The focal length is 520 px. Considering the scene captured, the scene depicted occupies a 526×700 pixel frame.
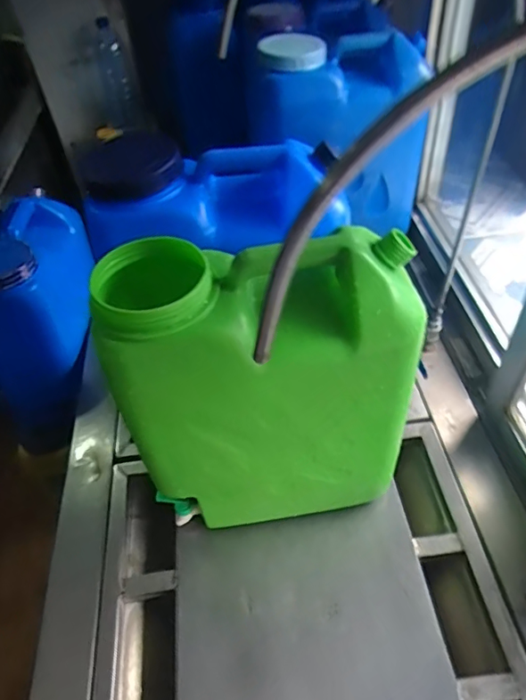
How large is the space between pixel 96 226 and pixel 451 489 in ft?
2.042

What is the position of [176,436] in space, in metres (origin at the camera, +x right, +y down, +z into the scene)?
(-0.094, 0.095, 0.565)

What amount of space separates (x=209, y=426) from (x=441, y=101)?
0.886 metres

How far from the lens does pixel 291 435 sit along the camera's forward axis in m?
0.576

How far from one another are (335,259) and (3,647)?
136.0 centimetres

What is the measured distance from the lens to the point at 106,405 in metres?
0.913

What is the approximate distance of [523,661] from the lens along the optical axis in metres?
0.614

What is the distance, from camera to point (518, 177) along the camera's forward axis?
131.6 centimetres

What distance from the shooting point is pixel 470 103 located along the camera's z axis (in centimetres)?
110.2

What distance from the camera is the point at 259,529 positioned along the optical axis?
0.729m

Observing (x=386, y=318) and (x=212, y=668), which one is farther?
(x=212, y=668)

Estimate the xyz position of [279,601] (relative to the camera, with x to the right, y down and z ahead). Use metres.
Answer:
(0.021, 0.324, 0.665)

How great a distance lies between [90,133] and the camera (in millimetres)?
1527

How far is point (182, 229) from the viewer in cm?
64.9

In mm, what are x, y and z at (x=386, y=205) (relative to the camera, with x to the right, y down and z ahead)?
(261, -306, 1093)

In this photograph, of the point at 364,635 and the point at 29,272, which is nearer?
the point at 364,635

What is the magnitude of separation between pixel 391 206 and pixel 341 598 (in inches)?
31.08

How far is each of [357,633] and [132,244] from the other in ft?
1.749

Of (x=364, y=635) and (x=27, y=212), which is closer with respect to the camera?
(x=364, y=635)

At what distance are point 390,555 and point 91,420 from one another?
1.762 ft

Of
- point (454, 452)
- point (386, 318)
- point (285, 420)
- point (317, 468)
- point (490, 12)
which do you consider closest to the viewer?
point (386, 318)

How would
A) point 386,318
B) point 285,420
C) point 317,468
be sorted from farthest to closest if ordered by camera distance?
point 317,468 → point 285,420 → point 386,318

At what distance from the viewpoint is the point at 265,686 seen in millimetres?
610
